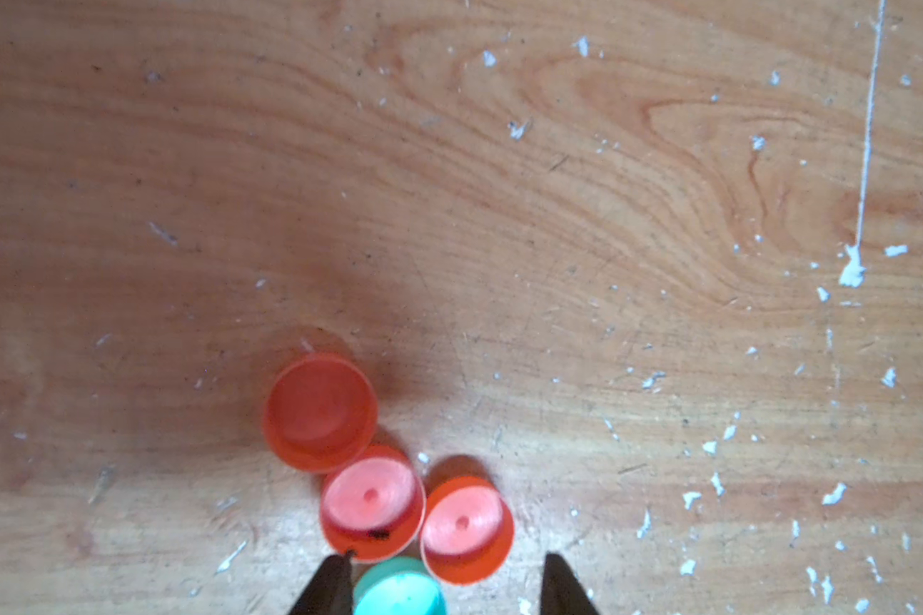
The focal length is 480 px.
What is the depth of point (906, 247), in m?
0.170
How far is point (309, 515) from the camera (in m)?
0.124
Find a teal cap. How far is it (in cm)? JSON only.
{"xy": [401, 607], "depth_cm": 12.8}
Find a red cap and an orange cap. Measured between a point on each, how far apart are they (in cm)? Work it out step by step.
Red cap: at (372, 503), depth ≈ 12.5 cm
Orange cap: at (320, 402), depth ≈ 11.8 cm
Difference in the image plane ≈ 2.9 cm
Depth difference = 12.5 - 11.8 = 0.7 cm
Total distance = √(difference in the image plane² + depth difference²) = √(2.9² + 0.7²) = 3.0 cm
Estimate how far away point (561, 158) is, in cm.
13.1
